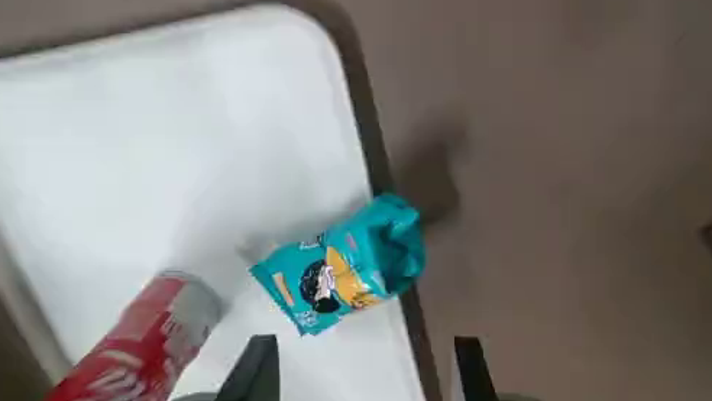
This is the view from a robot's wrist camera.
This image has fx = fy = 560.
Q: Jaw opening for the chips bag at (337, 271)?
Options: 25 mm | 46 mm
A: 46 mm
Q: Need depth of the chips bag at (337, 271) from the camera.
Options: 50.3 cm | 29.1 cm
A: 29.1 cm
